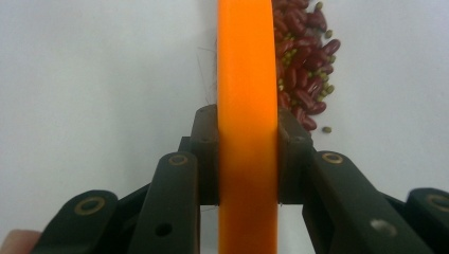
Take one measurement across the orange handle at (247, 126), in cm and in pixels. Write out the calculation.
True size ≈ 2.0 cm
Edges: (218, 127), (276, 126)
Apparent size = sqrt((276 - 218)^2 + (127 - 126)^2) = 58 px
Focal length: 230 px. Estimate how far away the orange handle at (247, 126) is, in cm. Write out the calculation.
Distance from the camera = focal length * true size / apparent size = 230 * 2.0 / 58 = 7.9 cm
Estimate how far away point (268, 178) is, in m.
0.078
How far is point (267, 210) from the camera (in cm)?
7.8
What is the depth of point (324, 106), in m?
0.145
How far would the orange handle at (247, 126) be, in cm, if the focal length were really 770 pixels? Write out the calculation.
Distance from the camera = focal length * true size / apparent size = 770 * 2.0 / 58 = 26.6 cm
